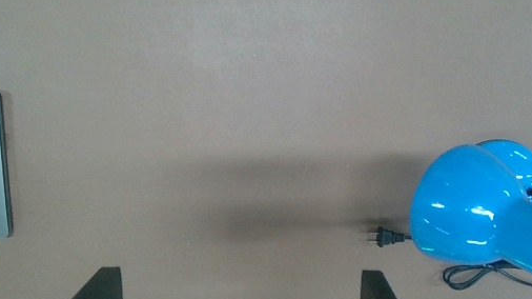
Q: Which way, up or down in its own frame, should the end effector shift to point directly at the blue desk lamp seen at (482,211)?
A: down
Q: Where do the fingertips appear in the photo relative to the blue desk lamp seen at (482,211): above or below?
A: below
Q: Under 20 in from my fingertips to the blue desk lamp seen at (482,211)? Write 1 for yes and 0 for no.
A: 1
